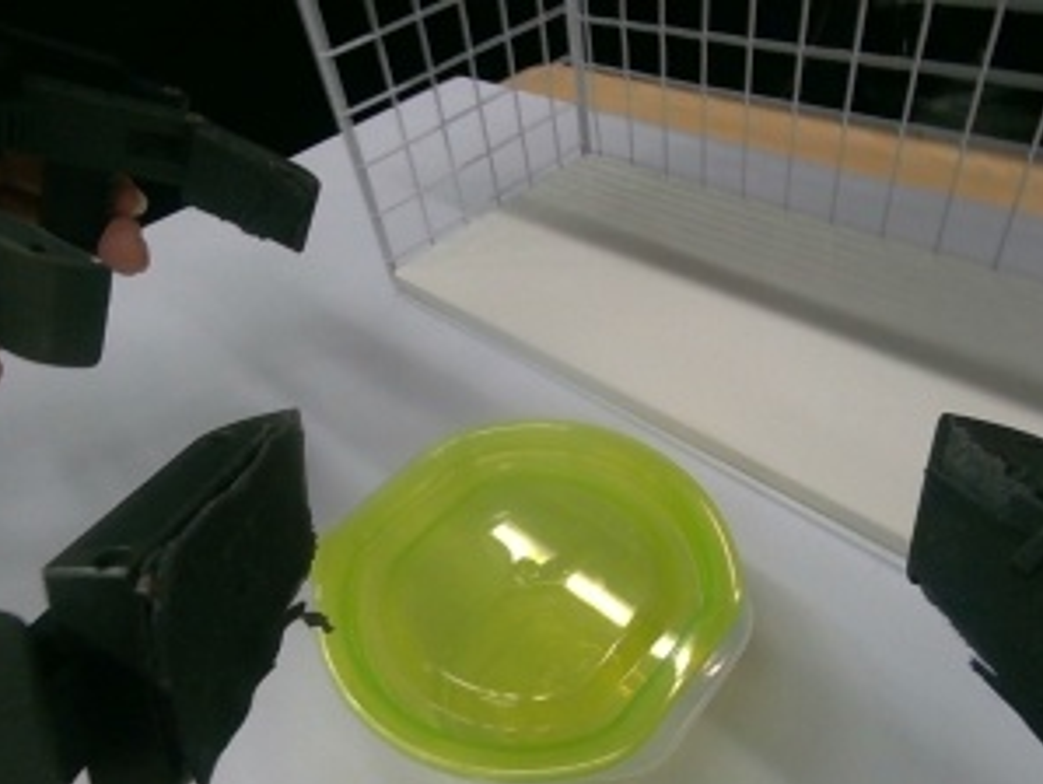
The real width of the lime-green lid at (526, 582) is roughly 0.10m.
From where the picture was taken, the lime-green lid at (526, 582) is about 0.20m away.
